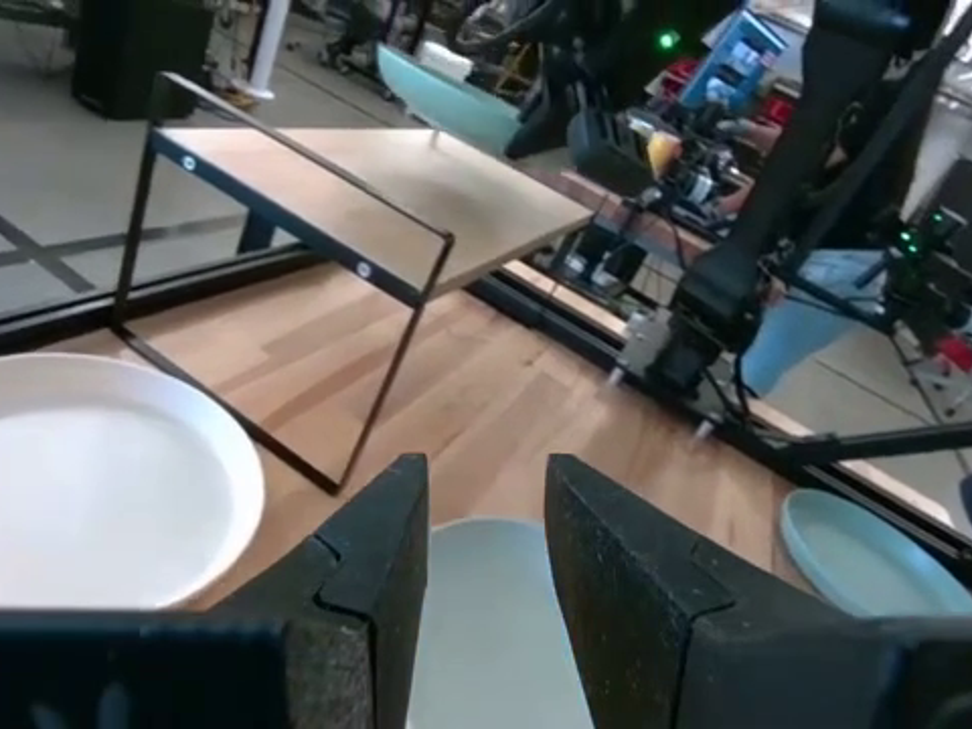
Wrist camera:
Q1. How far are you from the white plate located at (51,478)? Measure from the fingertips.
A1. 316 millimetres

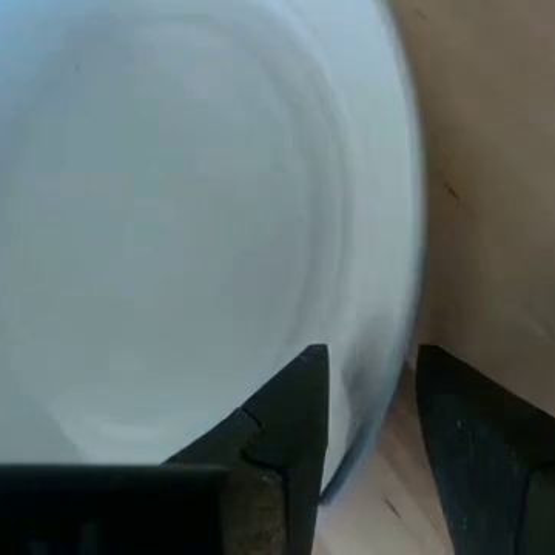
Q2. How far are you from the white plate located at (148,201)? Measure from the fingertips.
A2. 87 millimetres

